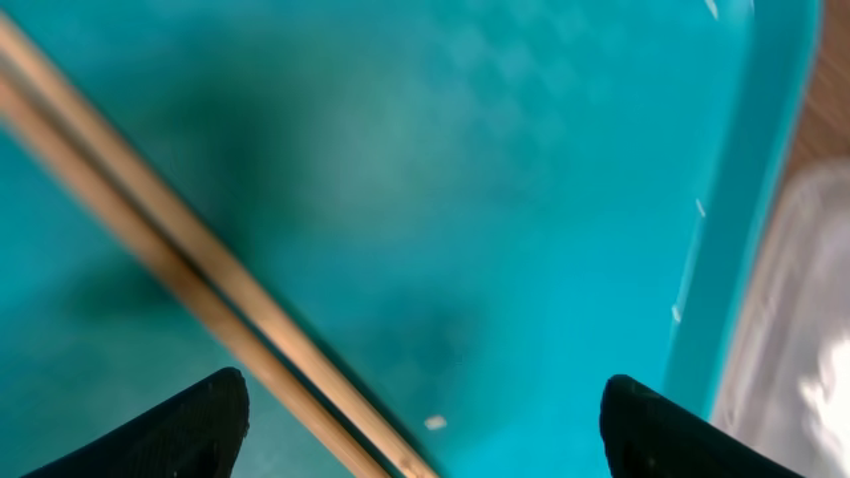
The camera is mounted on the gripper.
Q1. In which direction and by how much should the end effector translate sideways to align with the chopsticks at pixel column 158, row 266?
A1. Probably 71 mm to the left.

Q2. Which vertical way does the arm shift, in its camera's picture, to aim straight at the chopsticks?
A2. That's a move up.

Q3. what's the forward distance to the chopsticks from the fingertips along the gripper's pointing direction
A3. Approx. 30 mm.

